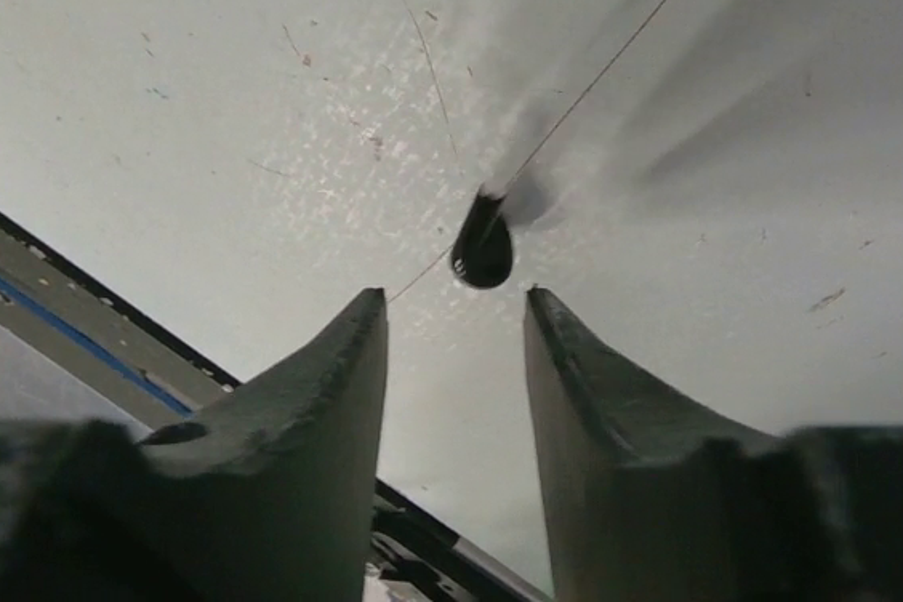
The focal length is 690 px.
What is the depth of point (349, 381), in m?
0.093
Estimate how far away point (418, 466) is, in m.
0.288
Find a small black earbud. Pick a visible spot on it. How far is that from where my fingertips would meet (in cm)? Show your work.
Where the fingertips would meet: at (456, 300), depth: about 14.9 cm
Small black earbud: at (484, 245), depth: about 16.9 cm
Ahead = object depth - fingertip depth = 16.9 - 14.9 = 2.0 cm
Right of the fingertips: about 0.7 cm
Down from the fingertips: about -1.1 cm
Total distance = sqrt(ahead^2 + right^2 + down^2) = sqrt(2.0^2 + 0.7^2 + (-1.1)^2) = 2.4 cm
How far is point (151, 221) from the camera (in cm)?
24.3
